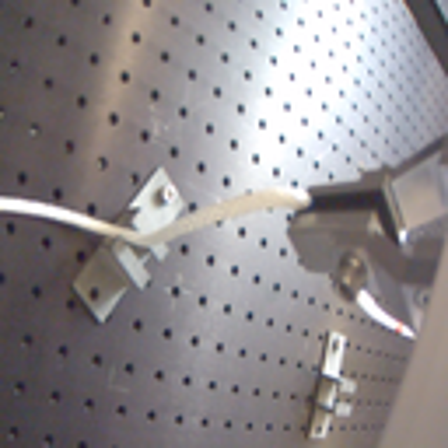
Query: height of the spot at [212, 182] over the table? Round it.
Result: 0 centimetres
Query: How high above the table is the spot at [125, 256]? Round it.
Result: 3 centimetres
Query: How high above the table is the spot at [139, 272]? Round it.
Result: 3 centimetres
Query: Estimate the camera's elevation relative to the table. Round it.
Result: 24 centimetres
